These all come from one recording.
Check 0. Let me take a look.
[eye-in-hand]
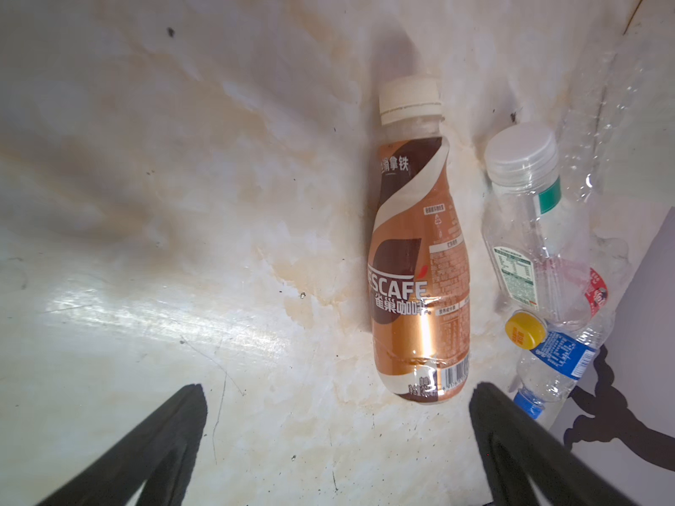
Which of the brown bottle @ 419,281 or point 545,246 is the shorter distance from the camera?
Pretty sure it's the brown bottle @ 419,281.
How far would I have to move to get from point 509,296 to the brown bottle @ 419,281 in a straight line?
They're about 17.9 centimetres apart.
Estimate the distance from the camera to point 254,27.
Maybe 11.5 centimetres.
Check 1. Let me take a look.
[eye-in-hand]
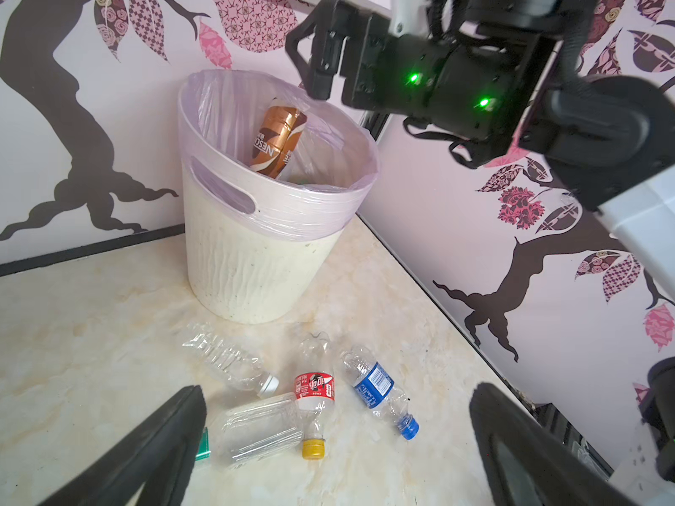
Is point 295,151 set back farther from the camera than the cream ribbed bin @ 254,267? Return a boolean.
true
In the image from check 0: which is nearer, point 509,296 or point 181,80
The closer one is point 181,80.
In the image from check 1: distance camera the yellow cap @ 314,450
Depth: 38.2 centimetres.
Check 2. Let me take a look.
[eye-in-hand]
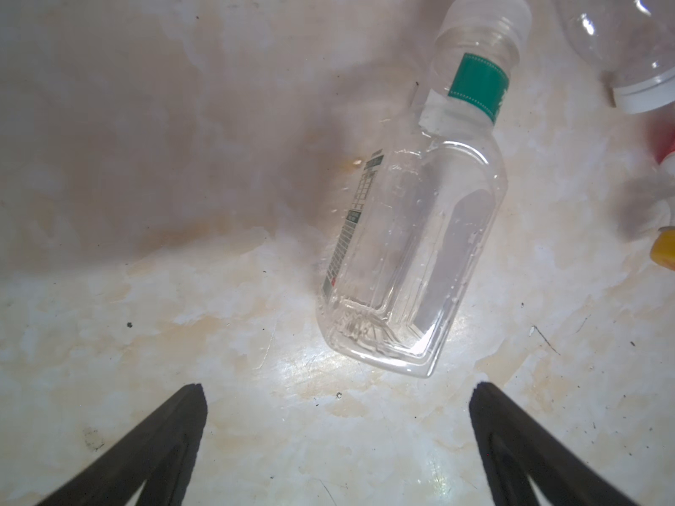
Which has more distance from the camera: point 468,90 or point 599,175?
Point 599,175.
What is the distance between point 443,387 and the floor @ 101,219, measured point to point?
22.9 centimetres or so.
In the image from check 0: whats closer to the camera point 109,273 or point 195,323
I'd say point 109,273.
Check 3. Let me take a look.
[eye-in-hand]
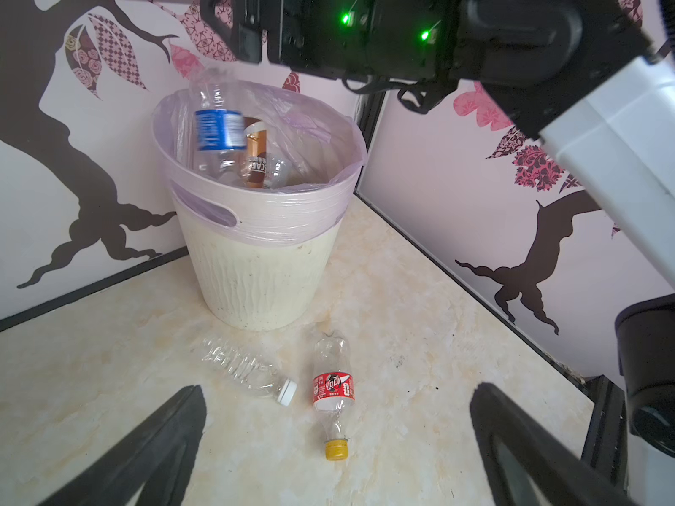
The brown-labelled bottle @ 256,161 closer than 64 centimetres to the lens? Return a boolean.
true
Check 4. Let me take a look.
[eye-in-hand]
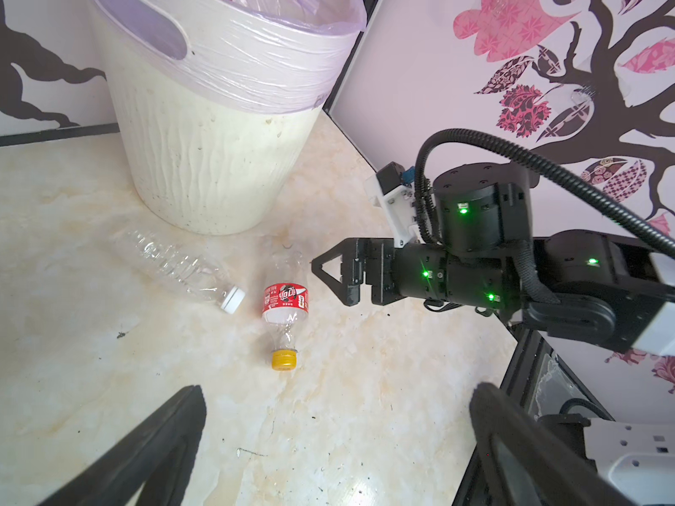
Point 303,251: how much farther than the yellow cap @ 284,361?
Something like 14.1 centimetres.
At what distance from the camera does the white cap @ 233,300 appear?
About 36.5 centimetres from the camera.
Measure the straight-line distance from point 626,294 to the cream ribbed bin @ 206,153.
Best guess: 36.7 centimetres.
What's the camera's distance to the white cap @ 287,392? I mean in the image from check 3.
42.1 centimetres, roughly.
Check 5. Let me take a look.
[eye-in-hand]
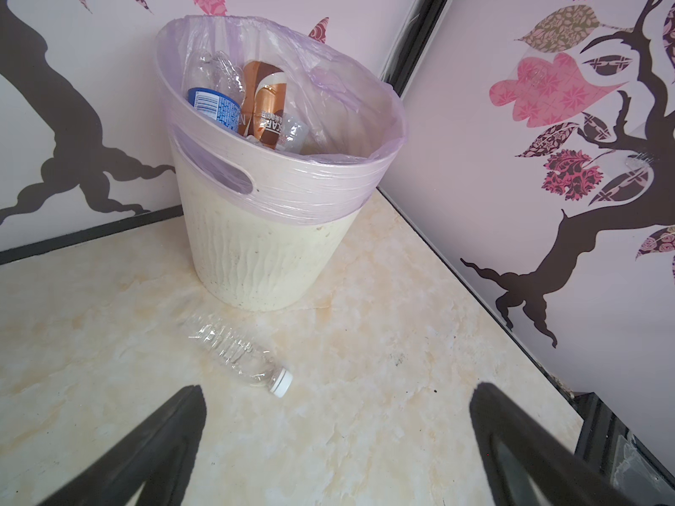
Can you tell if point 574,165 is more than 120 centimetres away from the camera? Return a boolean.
false
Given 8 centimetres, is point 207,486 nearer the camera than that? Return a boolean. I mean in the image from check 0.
false
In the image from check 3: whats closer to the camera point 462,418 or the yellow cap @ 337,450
That would be the yellow cap @ 337,450.
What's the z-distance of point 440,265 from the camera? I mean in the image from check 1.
It's 75.6 centimetres away.
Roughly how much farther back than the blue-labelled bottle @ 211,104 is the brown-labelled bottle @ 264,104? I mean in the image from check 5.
by 6.8 centimetres
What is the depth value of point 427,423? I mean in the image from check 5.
Close to 44.9 centimetres.
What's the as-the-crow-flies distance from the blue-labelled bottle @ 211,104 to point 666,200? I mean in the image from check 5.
Best guess: 64.9 centimetres.
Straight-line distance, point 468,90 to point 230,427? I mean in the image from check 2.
Around 21.5 centimetres.
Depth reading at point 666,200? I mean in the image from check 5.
Around 42.7 centimetres.
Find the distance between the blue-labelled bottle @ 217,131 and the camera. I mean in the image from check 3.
Maybe 32.3 centimetres.
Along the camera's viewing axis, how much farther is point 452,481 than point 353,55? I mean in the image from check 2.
6.4 centimetres.
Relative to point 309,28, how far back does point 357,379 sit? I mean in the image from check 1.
Around 23.7 centimetres deeper.
